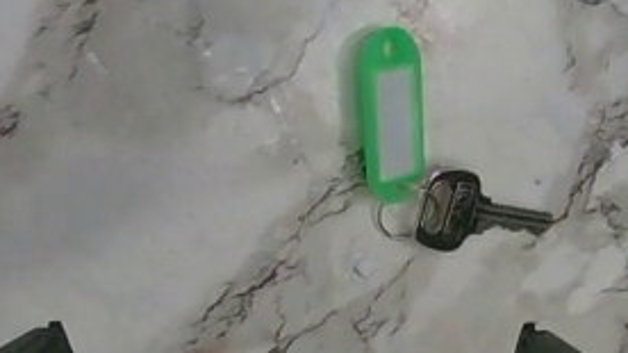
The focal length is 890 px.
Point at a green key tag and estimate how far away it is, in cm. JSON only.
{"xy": [392, 69], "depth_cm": 24.2}
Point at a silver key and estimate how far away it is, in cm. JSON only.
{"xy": [456, 212], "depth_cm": 26.3}
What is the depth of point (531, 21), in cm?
26.4
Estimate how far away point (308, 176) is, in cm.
24.6
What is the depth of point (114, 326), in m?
0.233
